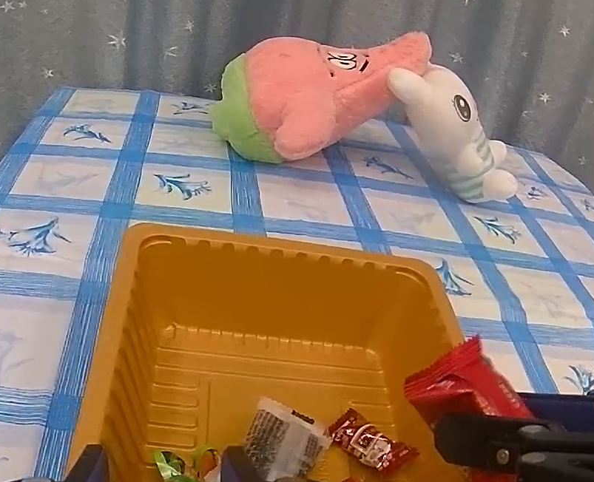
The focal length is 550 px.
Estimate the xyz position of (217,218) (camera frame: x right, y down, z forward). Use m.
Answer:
(-0.070, -0.020, 0.487)

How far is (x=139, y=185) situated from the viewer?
0.510m

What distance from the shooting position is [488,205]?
64.3 cm

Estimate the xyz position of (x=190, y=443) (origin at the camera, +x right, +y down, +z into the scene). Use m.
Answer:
(-0.058, 0.114, 0.291)

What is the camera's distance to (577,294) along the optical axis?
20.73 inches

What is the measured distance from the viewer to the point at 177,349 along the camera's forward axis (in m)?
0.350

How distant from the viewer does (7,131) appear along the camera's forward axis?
2.520ft

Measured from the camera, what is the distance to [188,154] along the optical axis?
57.8 centimetres

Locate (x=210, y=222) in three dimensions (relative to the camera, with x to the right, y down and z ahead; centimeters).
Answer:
(-7.5, -1.6, 47.8)

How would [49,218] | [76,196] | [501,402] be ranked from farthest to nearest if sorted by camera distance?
[76,196] → [49,218] → [501,402]

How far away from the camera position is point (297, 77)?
0.544 m

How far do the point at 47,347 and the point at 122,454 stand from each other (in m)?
0.119

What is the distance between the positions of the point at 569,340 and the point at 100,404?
0.413 metres

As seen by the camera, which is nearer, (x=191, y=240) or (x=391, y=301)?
(x=191, y=240)

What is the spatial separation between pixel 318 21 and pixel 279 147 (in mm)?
360

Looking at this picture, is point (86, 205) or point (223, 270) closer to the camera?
point (223, 270)

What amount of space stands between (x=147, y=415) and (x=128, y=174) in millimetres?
294

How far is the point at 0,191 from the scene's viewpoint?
1.489 ft

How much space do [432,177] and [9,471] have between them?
1.854 feet

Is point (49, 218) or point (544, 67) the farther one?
point (544, 67)

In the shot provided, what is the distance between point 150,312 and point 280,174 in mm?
277

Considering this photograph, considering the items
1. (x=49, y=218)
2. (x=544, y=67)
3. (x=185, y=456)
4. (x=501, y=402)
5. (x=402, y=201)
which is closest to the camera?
(x=501, y=402)

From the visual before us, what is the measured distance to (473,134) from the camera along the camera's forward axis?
578mm
